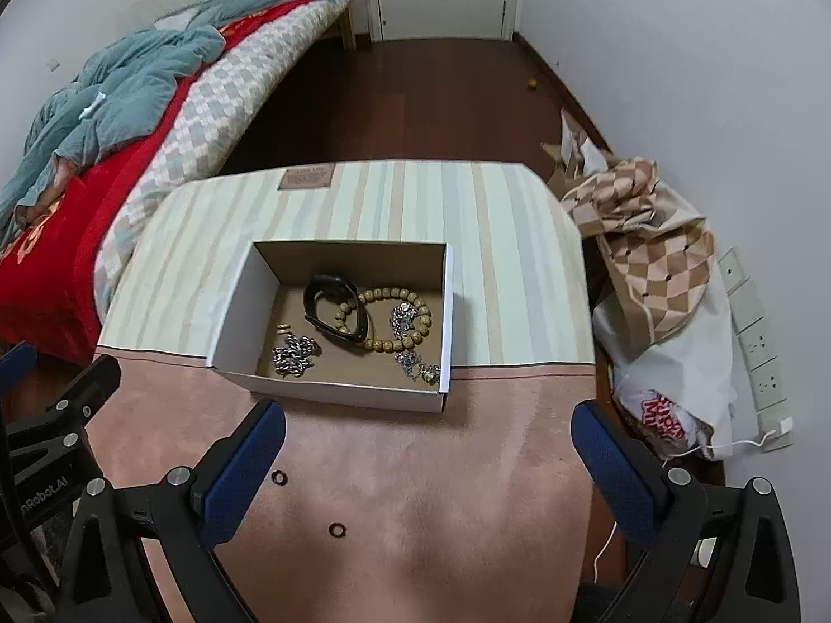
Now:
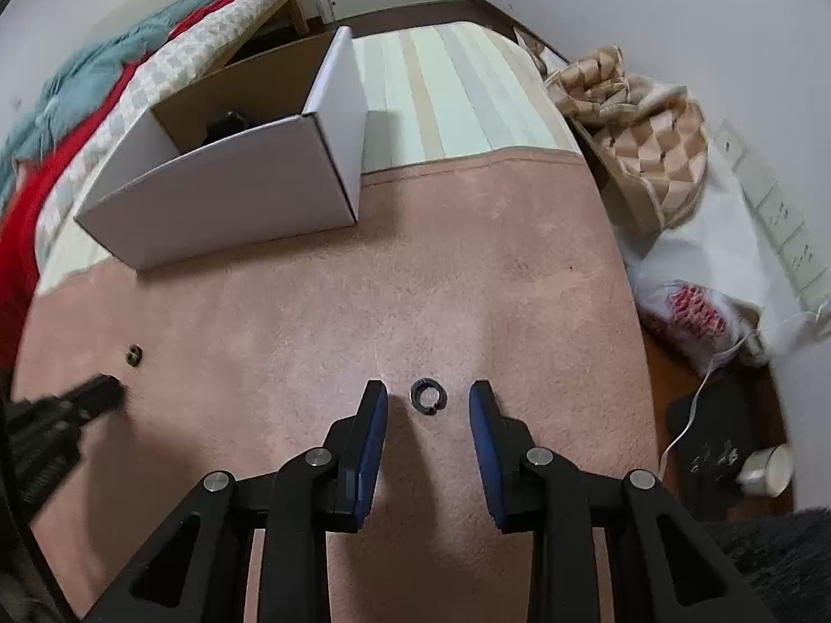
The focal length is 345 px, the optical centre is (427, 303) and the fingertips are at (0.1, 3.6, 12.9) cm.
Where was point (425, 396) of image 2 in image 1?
[474, 525]
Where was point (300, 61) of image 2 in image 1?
[408, 257]
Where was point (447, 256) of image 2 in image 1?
[496, 445]
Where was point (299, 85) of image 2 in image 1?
[401, 269]
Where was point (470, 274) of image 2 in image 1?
[507, 458]
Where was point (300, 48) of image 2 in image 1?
[410, 248]
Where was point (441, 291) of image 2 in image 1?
[489, 466]
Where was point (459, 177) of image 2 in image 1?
[510, 384]
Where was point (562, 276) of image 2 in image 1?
[555, 464]
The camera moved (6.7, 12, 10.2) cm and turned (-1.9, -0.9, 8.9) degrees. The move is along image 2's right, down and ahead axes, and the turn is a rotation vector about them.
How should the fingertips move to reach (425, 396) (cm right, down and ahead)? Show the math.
Same point in image 1: (474, 525)
Lens distortion: too large to triangulate
Depth by eye ≈ 13.3 cm
Right of the camera = (x − centre x) × depth ÷ focal length = (425 − 427) × 13.3 ÷ 345 = -0.1 cm
Down from the camera = (y − centre y) × depth ÷ focal length = (396 − 303) × 13.3 ÷ 345 = 3.6 cm
From the fingertips = (right, down, depth) − fingertips = (-0.1, 3.6, 13.3) − (0.1, 3.6, 12.9) = (-0.2, 0.0, 0.4) cm
Between the fingers? yes
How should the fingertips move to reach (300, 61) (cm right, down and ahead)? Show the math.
Same point in image 1: (408, 257)
Lens distortion: too large to triangulate
Depth by eye ≈ 18.1 cm
Right of the camera ≈ -8.7 cm
Down from the camera ≈ -16.6 cm
From the fingertips = (right, down, depth) − fingertips = (-8.7, -16.6, 18.1) − (0.1, 3.6, 12.9) = (-8.8, -20.2, 5.2) cm
Between the fingers? no
